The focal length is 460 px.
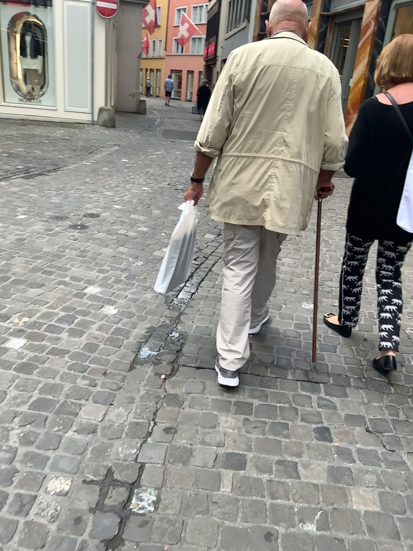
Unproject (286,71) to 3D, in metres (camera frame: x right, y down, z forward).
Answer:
(0.32, -0.78, 1.81)

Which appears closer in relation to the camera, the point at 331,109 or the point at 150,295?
the point at 331,109

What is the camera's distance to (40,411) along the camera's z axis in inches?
73.6

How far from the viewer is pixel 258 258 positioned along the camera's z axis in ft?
6.91

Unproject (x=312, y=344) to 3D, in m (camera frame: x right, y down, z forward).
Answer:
(0.58, 0.41, 2.52)

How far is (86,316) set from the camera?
2637 millimetres

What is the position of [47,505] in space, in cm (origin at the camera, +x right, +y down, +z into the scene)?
(-51, 76, 148)

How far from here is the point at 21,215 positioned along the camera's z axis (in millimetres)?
4281

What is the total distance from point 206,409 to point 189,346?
0.52 meters

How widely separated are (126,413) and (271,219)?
100cm

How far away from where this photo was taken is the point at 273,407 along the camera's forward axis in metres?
2.00

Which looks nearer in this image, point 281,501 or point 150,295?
point 281,501

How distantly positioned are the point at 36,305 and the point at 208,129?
149 cm

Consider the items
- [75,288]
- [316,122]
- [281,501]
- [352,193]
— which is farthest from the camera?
[75,288]

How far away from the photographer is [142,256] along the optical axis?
3635 mm

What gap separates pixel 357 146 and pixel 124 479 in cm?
168

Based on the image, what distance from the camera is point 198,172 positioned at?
2.02 m

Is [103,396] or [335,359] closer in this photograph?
[103,396]

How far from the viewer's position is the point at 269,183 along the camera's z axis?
1.89 m

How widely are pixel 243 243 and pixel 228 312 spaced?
321 mm

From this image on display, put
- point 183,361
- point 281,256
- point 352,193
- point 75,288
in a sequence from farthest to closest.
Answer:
point 281,256
point 75,288
point 183,361
point 352,193

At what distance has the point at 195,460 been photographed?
5.57 ft

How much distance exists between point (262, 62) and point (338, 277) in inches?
48.8
